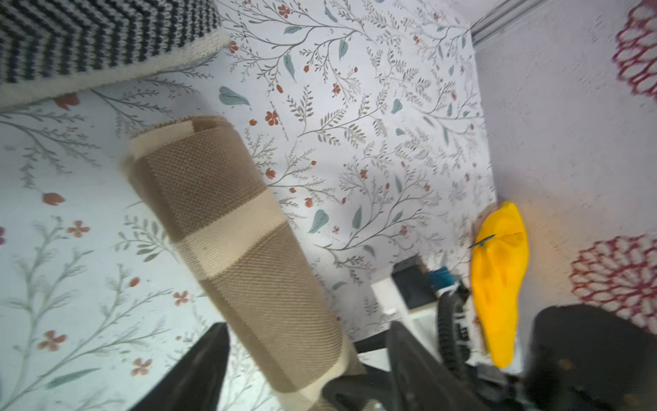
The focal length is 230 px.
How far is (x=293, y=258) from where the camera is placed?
19.1cm

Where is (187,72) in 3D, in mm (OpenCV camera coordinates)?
(-121, -117, 219)

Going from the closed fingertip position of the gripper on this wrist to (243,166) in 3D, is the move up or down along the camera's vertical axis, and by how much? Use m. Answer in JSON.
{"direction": "up", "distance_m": 0.077}

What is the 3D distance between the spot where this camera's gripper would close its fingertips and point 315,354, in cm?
11.1

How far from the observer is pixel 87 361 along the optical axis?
16.9 centimetres

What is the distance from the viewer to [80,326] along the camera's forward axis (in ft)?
0.556

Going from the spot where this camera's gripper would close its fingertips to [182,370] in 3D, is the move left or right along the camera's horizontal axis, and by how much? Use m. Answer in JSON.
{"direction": "left", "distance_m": 0.039}

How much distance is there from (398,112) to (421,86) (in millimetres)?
78

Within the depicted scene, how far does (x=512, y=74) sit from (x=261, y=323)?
69.8cm

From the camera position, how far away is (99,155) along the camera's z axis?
0.602 feet

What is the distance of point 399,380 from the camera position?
0.083 m

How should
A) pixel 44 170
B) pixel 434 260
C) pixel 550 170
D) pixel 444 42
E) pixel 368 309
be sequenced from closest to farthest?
1. pixel 44 170
2. pixel 368 309
3. pixel 434 260
4. pixel 444 42
5. pixel 550 170

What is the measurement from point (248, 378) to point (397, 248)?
0.746ft

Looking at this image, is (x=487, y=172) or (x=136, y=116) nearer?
(x=136, y=116)

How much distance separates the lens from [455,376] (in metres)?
0.139

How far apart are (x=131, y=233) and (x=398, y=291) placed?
22.1cm

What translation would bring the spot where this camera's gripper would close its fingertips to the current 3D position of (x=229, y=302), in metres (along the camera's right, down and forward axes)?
(-0.062, 0.018, 0.074)

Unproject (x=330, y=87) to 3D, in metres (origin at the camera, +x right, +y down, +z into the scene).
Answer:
(0.020, -0.138, 0.292)

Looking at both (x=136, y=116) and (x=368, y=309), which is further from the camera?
(x=368, y=309)

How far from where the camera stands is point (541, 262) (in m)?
0.494

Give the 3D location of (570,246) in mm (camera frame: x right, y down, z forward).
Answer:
(512, 79, 457)

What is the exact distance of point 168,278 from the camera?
0.197m

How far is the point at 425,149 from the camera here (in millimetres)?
368

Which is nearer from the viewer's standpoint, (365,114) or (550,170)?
(365,114)

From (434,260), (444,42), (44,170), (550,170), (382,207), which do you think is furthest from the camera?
(550,170)

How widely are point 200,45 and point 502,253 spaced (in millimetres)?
517
